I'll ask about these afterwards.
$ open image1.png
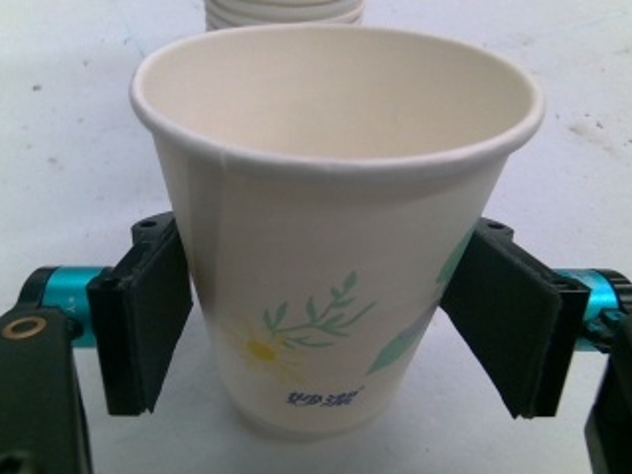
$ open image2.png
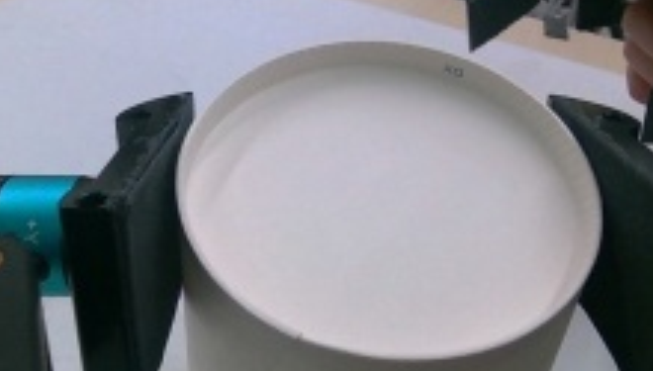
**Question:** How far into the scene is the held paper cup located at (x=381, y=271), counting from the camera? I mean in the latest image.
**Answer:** About 8.3 cm

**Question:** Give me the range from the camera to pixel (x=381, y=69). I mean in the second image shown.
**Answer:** About 10.9 cm

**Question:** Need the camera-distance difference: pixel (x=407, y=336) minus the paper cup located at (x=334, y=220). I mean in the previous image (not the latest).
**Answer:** About 2.5 cm

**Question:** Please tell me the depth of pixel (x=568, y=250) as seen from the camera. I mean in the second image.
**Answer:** About 8.6 cm

